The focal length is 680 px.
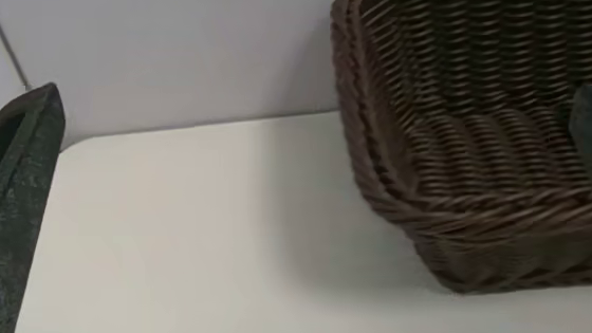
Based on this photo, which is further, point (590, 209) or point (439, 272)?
point (439, 272)

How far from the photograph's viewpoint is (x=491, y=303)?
35.6 cm

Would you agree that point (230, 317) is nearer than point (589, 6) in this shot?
Yes

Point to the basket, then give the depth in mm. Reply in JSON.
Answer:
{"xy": [537, 66], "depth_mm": 428}

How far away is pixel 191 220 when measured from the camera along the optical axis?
16.87 inches

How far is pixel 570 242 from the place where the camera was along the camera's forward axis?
12.03 inches

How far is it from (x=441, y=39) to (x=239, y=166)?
154 mm

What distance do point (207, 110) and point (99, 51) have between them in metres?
0.09

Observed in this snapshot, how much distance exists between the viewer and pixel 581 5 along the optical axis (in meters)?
0.41

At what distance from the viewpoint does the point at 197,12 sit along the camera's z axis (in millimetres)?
429

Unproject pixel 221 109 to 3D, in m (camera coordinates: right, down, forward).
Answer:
(-0.054, -0.041, 0.486)

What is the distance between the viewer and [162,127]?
498 millimetres

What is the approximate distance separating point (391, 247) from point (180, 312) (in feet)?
0.40

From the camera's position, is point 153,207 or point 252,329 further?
point 153,207

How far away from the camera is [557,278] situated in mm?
345

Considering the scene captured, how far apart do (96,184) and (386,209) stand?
25.7 cm

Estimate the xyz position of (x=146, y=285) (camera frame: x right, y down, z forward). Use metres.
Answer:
(-0.087, 0.069, 0.396)

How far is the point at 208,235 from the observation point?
417mm
